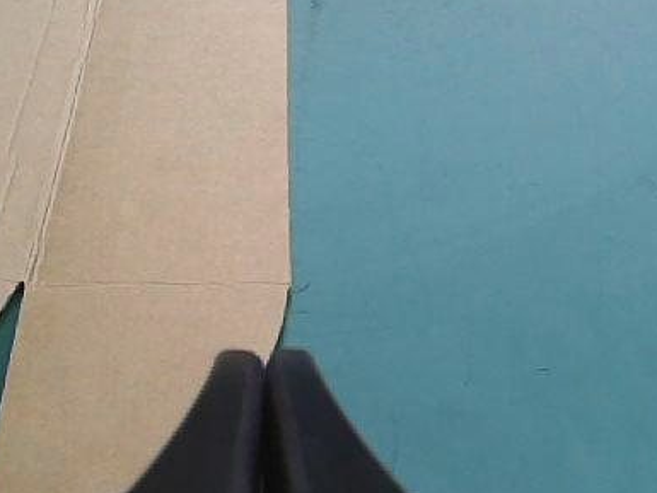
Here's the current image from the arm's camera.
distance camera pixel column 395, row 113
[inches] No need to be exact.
Close to 15 in.

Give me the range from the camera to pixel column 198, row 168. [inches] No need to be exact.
I'd say 14 in.

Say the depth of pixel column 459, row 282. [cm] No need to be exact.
The depth is 33 cm.

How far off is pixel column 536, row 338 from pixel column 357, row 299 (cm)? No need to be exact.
Approximately 7 cm.

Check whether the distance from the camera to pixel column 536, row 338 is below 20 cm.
No.

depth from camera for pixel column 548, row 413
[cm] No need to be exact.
Depth: 30 cm.

